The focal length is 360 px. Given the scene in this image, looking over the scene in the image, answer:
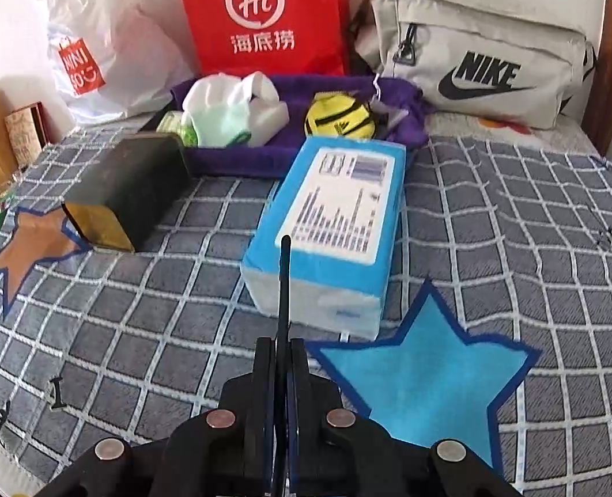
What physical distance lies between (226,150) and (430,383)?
286 millimetres

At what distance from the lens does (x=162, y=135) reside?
33.5cm

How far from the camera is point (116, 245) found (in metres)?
0.310

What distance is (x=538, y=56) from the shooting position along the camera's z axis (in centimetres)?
36.0

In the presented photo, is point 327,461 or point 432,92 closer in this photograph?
point 327,461

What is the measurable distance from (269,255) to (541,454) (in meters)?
0.222

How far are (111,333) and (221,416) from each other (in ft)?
0.721

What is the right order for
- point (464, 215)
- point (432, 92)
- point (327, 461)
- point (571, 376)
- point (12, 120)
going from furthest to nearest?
1. point (12, 120)
2. point (432, 92)
3. point (464, 215)
4. point (571, 376)
5. point (327, 461)

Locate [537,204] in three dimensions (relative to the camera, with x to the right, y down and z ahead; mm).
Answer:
(248, -48, 319)

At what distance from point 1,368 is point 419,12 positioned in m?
0.626

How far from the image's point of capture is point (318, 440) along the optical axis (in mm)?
73

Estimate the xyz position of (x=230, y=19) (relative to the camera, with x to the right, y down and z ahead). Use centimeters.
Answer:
(-10.2, -33.3, 42.8)

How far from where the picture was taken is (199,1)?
1.346 ft

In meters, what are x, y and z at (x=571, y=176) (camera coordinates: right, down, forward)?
(0.336, -0.092, 0.348)

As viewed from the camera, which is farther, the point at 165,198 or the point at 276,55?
the point at 276,55

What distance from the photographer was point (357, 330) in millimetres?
232

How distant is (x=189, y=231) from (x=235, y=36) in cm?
32.2

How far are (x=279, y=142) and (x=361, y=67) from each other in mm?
207

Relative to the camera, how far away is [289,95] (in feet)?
1.584

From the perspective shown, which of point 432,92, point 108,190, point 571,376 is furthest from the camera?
point 432,92

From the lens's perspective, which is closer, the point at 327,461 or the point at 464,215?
the point at 327,461

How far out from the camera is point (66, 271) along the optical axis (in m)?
0.297

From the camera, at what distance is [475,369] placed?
0.205 m
